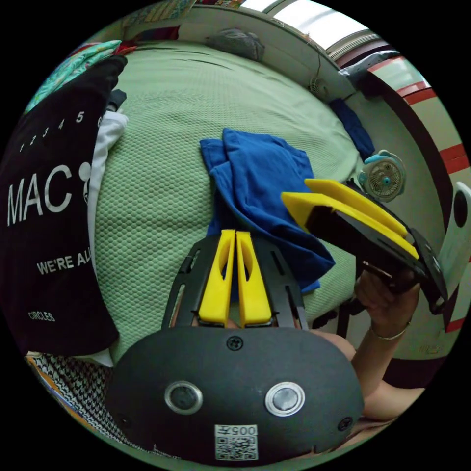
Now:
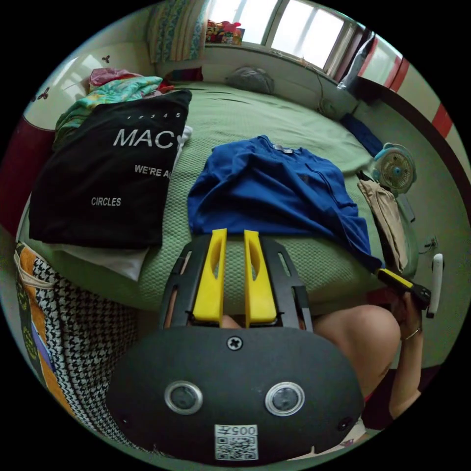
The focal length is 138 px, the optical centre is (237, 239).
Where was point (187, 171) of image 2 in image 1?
[118, 215]
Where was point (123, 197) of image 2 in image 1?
[53, 311]
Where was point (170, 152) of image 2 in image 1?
[74, 215]
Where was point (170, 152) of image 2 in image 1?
[76, 214]
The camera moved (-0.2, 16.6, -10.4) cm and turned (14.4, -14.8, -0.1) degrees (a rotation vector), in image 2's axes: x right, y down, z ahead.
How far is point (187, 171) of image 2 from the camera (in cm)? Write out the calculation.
Match in image 1: (118, 215)
Lens distortion: too large to triangulate
Depth by eye ≈ 28.8 cm
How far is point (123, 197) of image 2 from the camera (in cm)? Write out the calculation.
Match in image 1: (53, 311)
Lens distortion: too large to triangulate
Depth by eye ≈ 17.8 cm
